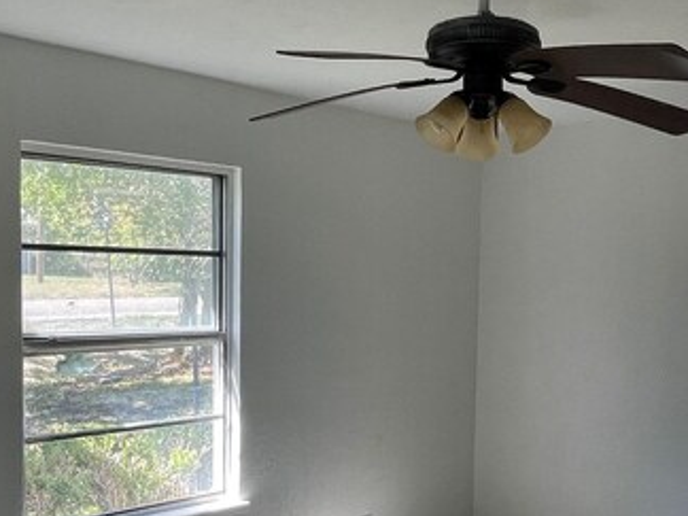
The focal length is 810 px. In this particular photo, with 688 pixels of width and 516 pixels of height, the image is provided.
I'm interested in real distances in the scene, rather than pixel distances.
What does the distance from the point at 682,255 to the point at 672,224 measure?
0.16 m

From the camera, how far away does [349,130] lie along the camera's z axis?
4012 millimetres

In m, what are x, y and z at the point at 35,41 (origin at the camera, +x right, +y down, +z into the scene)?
(-1.08, -0.76, 3.13)

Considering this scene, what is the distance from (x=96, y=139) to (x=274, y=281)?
95 centimetres

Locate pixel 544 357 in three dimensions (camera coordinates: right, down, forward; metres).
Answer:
(1.08, 0.53, 4.21)

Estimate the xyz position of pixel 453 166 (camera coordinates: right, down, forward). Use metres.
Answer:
(0.61, -0.49, 4.43)

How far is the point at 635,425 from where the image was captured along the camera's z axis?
3743 millimetres

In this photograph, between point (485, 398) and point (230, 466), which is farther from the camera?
point (485, 398)

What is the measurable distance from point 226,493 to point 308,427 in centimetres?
48

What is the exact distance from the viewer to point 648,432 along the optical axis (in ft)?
12.1

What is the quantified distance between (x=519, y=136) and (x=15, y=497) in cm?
223

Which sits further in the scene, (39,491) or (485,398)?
(485,398)

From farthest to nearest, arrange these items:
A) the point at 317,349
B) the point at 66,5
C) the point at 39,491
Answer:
1. the point at 317,349
2. the point at 39,491
3. the point at 66,5

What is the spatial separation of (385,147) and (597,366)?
5.06ft

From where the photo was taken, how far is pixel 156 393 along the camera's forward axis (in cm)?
348

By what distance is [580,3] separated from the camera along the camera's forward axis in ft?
7.82

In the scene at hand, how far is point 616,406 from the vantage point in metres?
3.83

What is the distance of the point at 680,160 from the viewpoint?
142 inches

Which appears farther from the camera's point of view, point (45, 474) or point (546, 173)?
point (546, 173)

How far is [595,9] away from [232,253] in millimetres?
1887

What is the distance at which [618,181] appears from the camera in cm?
385

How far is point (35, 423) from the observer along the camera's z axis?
3170mm

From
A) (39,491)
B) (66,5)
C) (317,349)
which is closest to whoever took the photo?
(66,5)
